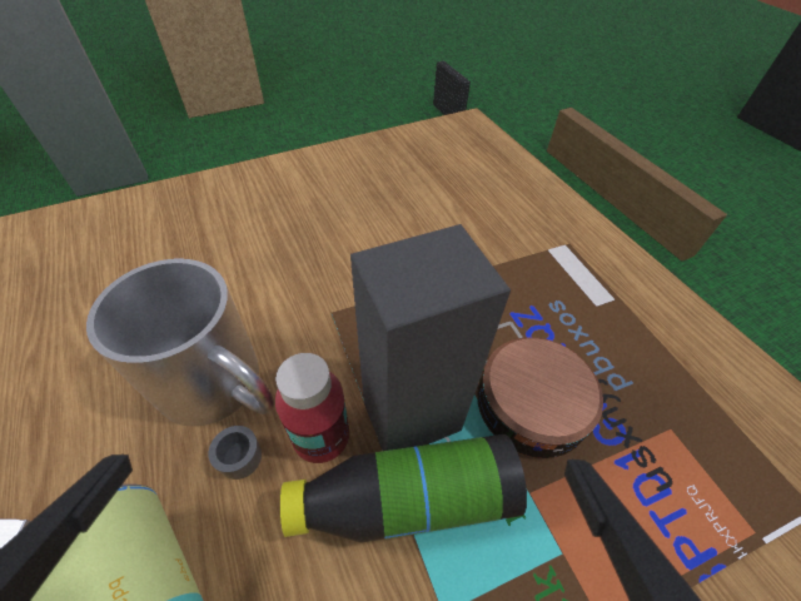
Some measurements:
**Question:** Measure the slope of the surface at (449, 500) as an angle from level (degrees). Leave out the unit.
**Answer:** 36

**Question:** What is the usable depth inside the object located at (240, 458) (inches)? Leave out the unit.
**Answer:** 0.7

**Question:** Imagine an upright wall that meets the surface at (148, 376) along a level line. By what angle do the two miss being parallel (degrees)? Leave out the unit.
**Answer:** 0

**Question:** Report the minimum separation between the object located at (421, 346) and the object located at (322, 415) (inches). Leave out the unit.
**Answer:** 0.6

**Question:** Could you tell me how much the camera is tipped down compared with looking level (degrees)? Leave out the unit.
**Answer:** 51

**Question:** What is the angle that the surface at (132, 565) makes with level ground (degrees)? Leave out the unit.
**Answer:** 41

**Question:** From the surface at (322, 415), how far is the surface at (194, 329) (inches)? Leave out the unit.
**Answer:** 6.3

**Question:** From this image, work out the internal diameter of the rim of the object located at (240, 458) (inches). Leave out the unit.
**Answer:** 0.9

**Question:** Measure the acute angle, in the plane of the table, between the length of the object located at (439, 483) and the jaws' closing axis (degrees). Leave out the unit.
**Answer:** 9

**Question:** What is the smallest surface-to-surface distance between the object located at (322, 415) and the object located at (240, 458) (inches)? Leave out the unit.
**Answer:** 0.8

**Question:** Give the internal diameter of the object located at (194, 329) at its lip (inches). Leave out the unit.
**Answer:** 2.9

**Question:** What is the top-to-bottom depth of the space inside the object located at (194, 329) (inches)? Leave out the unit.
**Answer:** 3.4

